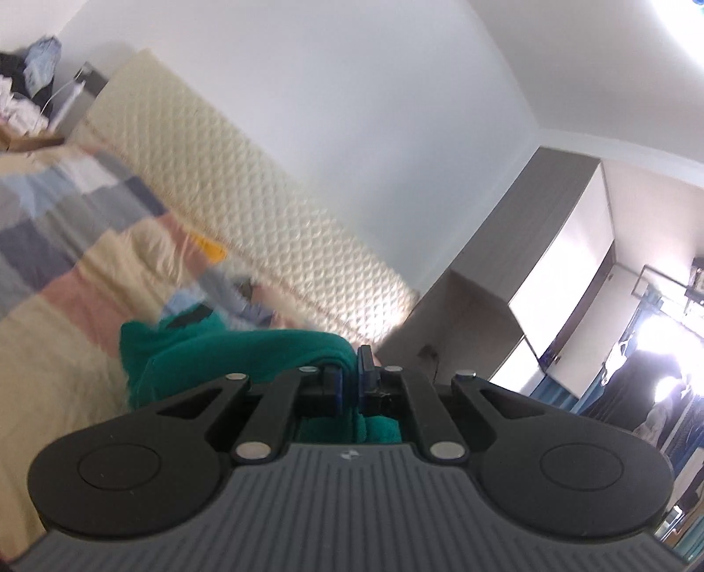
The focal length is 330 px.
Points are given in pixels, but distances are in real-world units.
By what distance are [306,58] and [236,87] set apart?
31.5 cm

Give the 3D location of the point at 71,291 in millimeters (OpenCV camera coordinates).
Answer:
(-521, 28, 448)

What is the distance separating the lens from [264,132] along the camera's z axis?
119.2 centimetres

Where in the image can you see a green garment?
[229,357]

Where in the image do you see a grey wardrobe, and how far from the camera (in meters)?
(528, 264), 1.437 meters

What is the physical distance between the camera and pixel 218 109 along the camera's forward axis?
1.082m

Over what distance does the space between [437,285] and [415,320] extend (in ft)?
0.720

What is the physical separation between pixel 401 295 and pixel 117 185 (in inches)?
52.12

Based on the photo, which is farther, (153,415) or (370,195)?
(370,195)

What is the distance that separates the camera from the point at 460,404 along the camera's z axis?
8.3 centimetres

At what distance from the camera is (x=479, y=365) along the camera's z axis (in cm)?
169.6

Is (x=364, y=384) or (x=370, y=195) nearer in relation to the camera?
(x=364, y=384)

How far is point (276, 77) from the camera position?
1130mm

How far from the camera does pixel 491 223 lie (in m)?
1.732

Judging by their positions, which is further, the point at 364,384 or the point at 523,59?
the point at 523,59

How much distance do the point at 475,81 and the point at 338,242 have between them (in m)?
1.176

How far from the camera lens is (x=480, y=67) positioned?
1.462 meters

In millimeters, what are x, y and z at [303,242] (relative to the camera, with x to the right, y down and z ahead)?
(-196, -136, 1317)

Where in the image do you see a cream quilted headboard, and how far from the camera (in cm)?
(273, 207), 122.0 cm

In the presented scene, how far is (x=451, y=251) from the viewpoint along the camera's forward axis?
179.7cm

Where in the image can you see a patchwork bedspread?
(57, 264)
